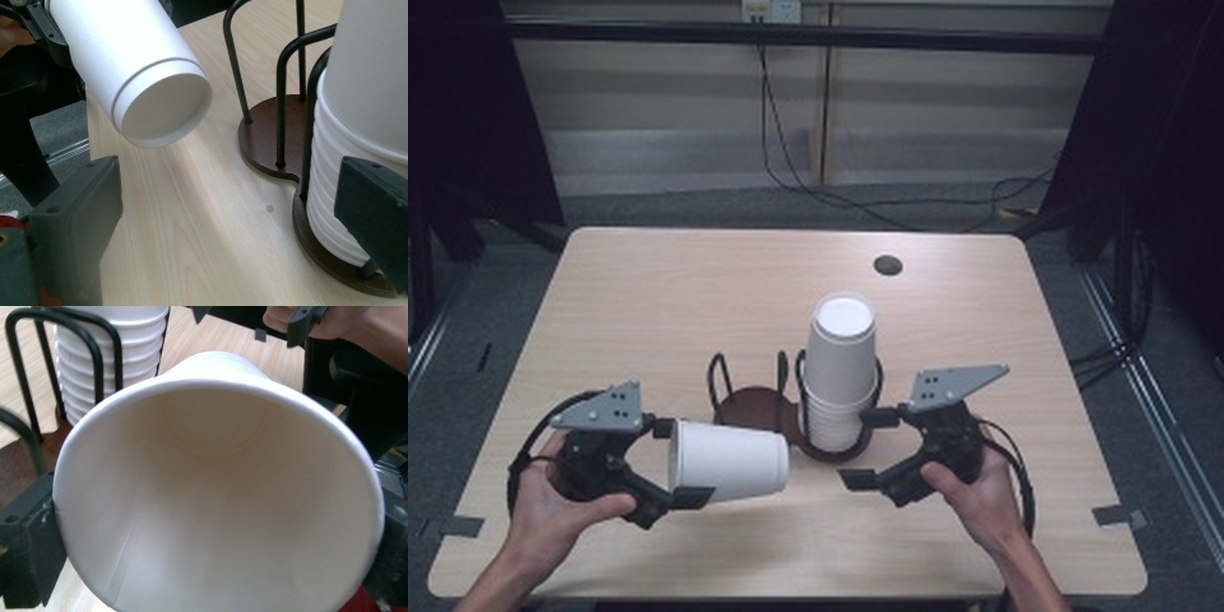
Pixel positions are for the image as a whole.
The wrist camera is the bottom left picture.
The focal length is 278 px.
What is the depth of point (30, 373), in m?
0.33
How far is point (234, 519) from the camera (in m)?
0.11
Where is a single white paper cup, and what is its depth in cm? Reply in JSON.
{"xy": [218, 497], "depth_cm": 12.5}
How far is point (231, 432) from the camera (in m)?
0.16
